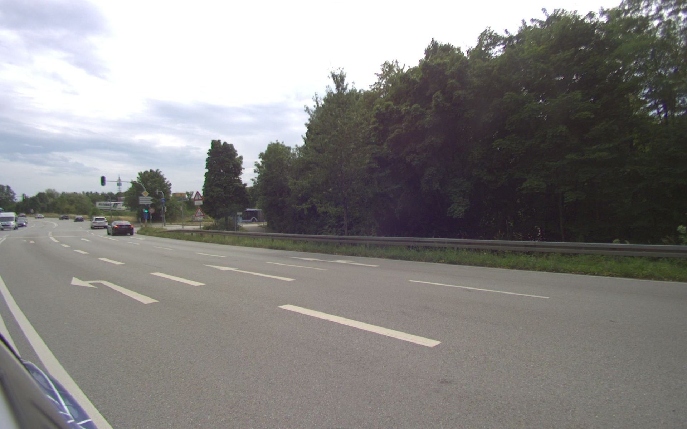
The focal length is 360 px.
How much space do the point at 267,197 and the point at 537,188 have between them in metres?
31.3

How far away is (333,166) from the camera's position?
1917 centimetres

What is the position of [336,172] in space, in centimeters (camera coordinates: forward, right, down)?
(1839, -10, -202)

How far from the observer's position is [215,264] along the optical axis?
1269 cm

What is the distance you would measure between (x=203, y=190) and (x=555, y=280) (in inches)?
1622

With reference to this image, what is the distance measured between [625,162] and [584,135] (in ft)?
7.93

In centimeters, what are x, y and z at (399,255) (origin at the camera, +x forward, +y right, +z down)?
(1351, 230, 156)

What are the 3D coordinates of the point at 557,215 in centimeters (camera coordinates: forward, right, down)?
(1987, 1221, 13)

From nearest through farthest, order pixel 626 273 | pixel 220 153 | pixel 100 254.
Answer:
pixel 626 273 → pixel 100 254 → pixel 220 153

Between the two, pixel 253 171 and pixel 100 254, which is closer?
pixel 100 254

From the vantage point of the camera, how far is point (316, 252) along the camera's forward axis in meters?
16.7

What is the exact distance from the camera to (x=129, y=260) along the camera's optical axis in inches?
559

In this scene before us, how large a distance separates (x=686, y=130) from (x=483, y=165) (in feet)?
25.1

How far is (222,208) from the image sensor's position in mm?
42947

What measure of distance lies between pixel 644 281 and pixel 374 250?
8735 millimetres

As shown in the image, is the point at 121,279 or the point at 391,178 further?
the point at 391,178

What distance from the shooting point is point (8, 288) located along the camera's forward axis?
8.13 meters

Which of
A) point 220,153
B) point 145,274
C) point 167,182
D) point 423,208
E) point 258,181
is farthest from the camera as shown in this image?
point 167,182

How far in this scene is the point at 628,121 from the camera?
47.8 feet

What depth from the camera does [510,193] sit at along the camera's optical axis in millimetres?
18280

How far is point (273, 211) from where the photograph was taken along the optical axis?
45129mm

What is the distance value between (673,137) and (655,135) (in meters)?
2.06
